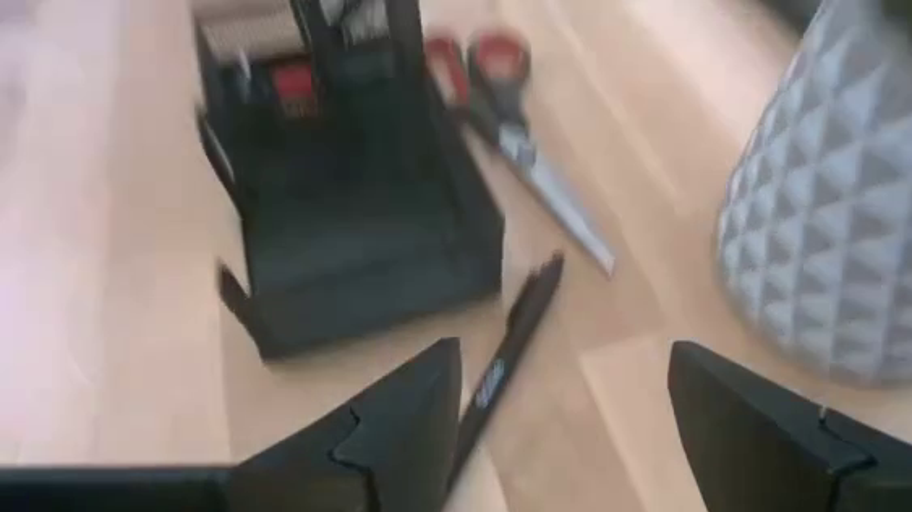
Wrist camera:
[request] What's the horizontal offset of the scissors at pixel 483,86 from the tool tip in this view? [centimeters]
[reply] 3.1 to the left
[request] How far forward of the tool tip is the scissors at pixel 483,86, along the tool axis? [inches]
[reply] 9.1
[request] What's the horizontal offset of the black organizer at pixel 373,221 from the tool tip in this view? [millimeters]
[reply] 79 to the left
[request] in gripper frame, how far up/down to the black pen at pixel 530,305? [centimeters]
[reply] 3.1 down
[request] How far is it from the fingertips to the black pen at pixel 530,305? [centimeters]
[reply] 12.1
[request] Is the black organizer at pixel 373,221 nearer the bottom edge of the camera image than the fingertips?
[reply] no
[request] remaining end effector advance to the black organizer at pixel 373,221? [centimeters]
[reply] 14.8
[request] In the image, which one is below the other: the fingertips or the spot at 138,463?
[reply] the spot at 138,463
